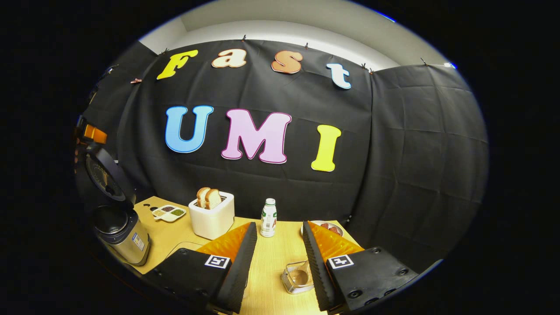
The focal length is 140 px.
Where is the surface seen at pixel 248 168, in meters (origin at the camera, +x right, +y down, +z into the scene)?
(-0.179, 0.049, 0.761)

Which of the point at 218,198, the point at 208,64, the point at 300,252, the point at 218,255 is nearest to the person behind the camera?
the point at 218,255

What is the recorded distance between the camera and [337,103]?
84.3 cm

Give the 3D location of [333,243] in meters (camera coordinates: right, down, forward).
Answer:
(0.043, 0.076, 0.091)

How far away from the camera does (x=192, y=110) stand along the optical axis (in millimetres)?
669

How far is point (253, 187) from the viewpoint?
77.1 cm

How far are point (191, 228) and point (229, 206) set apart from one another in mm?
226

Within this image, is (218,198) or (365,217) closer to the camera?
(218,198)

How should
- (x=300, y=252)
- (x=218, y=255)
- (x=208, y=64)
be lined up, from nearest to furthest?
(x=218, y=255), (x=300, y=252), (x=208, y=64)

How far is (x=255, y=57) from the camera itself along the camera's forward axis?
717mm

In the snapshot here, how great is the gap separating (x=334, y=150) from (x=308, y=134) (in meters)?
0.210

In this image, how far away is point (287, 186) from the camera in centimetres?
80.7

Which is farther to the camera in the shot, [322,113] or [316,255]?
[322,113]

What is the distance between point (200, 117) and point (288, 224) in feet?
2.720

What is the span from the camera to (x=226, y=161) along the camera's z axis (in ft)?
2.412

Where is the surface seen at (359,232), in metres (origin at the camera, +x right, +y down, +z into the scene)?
(0.583, 0.606, 0.796)

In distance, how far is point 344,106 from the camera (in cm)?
85.4

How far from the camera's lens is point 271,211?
1.694 feet

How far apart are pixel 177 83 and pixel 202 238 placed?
1040mm

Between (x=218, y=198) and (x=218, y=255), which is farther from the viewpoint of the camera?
(x=218, y=198)

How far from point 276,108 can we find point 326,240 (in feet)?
2.613

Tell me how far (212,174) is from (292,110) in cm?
62.8

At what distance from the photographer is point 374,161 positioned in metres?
0.867
